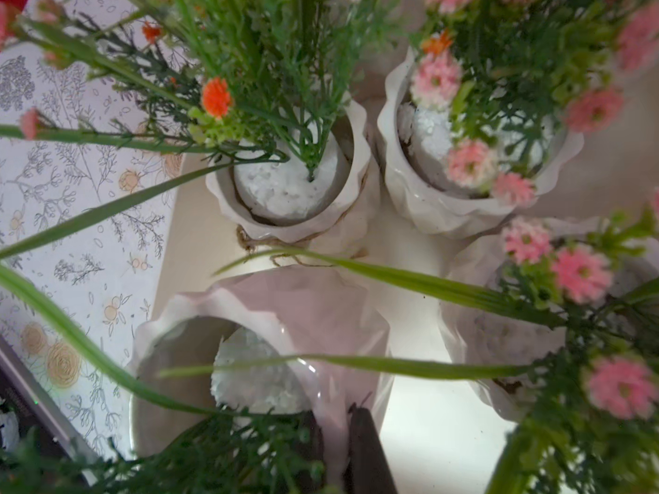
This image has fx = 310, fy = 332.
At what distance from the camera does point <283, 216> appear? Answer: 165 mm.
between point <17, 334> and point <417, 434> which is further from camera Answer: Point <17, 334>.
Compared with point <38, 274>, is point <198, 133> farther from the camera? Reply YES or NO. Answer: NO.
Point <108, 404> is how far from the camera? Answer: 267 mm.
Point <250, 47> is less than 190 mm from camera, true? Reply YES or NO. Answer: YES.
